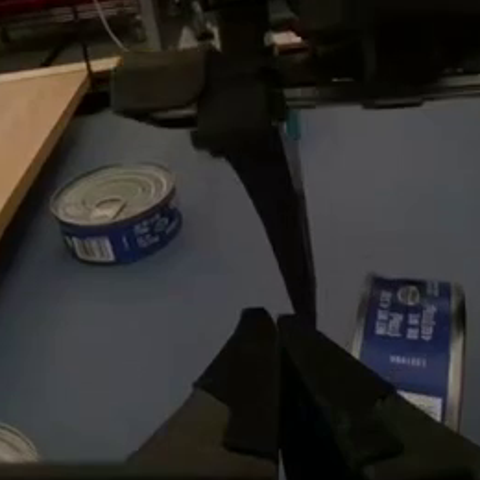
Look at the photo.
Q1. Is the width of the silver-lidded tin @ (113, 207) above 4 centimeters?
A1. Yes

